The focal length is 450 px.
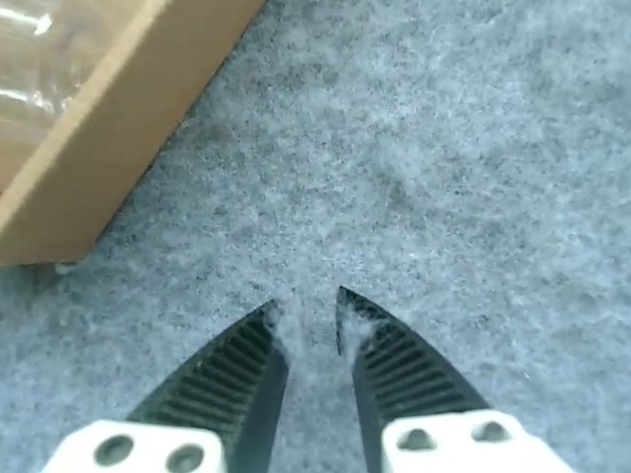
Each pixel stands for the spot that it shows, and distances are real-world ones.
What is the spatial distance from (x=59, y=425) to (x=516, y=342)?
14.0 centimetres

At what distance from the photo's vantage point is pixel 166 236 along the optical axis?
0.139 m

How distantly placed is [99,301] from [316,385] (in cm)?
7.2

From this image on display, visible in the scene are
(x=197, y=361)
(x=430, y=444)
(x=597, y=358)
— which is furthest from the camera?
(x=597, y=358)

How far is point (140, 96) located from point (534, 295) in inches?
4.70

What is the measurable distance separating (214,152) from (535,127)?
0.314 ft

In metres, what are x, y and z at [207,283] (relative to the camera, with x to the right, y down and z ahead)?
(-0.033, 0.014, 0.137)

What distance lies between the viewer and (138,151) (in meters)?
0.128

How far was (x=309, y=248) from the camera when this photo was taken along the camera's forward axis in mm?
135

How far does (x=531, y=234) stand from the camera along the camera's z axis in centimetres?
12.9

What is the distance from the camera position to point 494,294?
0.424 ft

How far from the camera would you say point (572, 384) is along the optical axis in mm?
126

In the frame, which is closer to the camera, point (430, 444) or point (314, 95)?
point (430, 444)

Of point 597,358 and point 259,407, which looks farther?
point 597,358

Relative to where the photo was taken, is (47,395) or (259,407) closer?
(259,407)

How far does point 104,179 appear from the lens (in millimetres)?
123

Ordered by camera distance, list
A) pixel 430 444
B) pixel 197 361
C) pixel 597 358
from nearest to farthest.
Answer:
pixel 430 444 → pixel 197 361 → pixel 597 358

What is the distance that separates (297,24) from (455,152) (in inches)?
2.46

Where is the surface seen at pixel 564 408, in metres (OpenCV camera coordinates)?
(0.069, 0.048, 0.126)

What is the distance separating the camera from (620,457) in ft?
0.406

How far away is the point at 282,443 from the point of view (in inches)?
5.22

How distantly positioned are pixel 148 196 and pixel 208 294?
0.118 ft

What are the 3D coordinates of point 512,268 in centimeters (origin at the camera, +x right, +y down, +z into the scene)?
(5.7, 0.9, 12.9)
